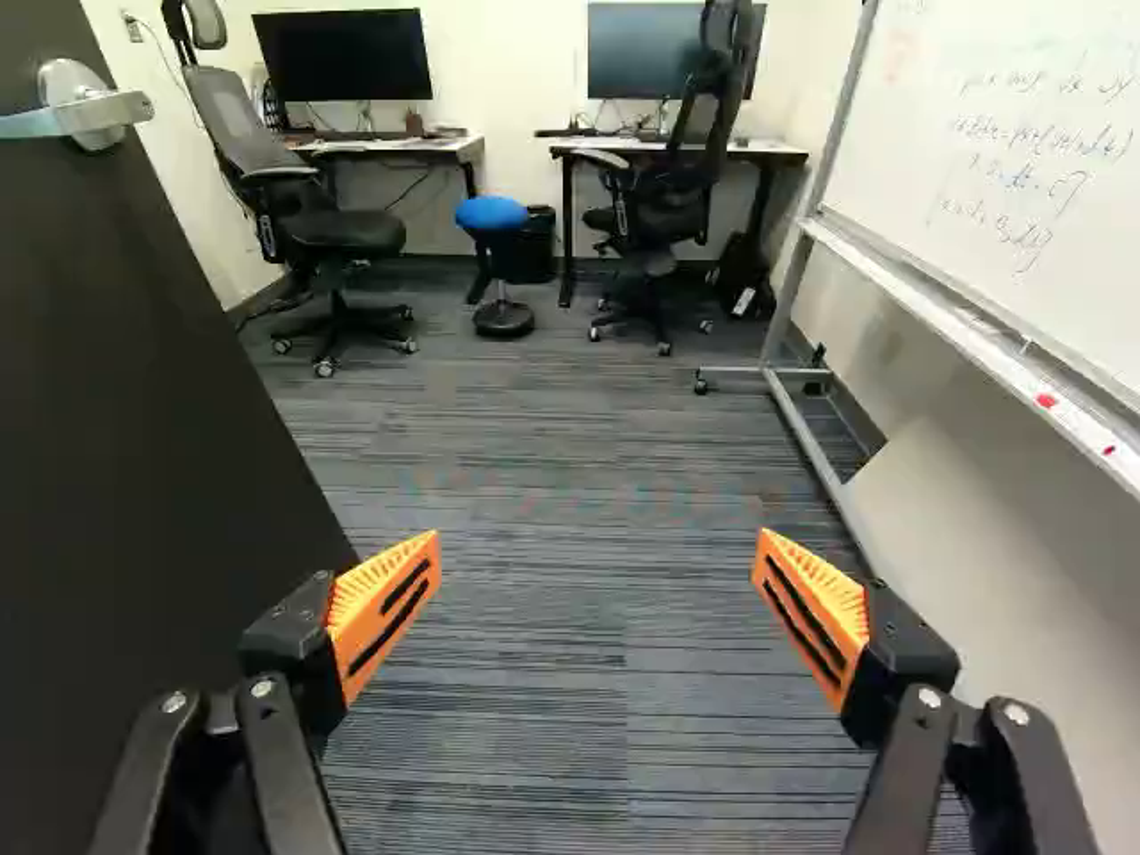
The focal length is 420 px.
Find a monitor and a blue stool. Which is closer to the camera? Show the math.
Monitor: pixel (366, 54), depth: about 204.0 cm
Blue stool: pixel (492, 221), depth: about 179.7 cm
Comparison: 179.7 < 204.0
Answer: blue stool
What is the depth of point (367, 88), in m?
2.134
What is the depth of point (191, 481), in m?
0.542
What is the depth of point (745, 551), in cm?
121.5
